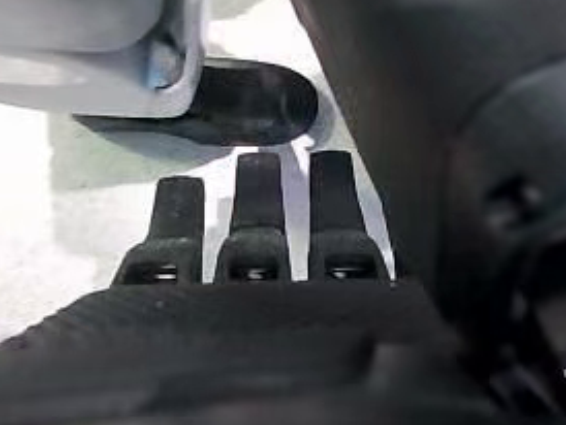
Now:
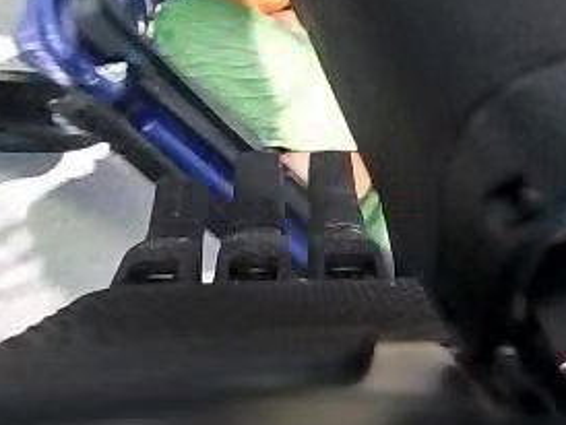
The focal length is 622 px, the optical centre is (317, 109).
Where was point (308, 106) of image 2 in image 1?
out of view
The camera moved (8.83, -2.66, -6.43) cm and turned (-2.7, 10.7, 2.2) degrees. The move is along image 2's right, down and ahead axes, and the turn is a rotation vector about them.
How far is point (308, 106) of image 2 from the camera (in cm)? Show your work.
In image 1: out of view, so can't triangulate
Depth: about 45.0 cm
